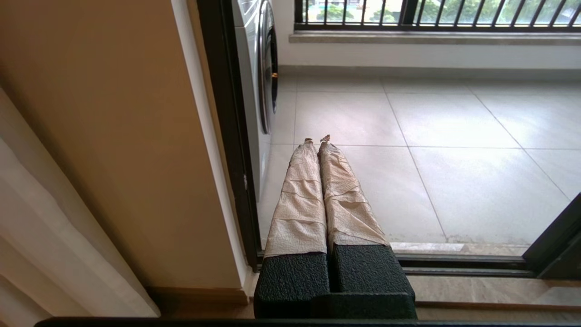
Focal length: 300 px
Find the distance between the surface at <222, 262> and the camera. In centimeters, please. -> It's roughly 95.9 centimeters from the lens.
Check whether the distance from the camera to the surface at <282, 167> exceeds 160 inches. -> No.
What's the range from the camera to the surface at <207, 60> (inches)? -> I'd estimate 22.5 inches.
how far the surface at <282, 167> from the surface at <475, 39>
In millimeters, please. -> Looks like 2107 millimeters.
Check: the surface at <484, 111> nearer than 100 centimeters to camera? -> No.
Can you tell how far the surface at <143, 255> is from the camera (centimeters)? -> The depth is 102.4 centimeters.
